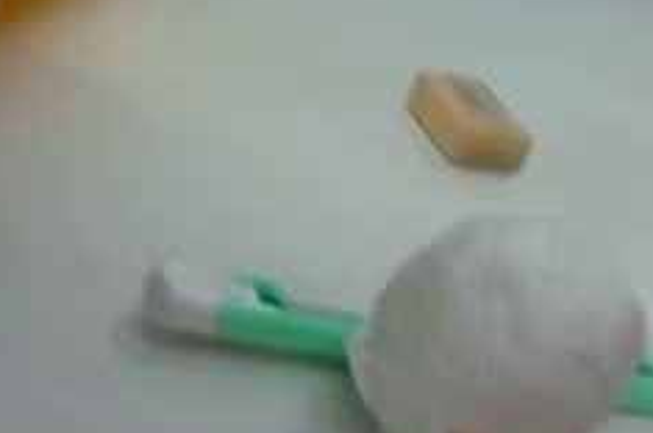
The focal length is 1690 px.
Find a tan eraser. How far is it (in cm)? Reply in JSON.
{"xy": [465, 120], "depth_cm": 44.7}
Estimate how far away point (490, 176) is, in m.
0.450
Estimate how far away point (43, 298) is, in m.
0.327
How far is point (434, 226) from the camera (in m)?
0.412
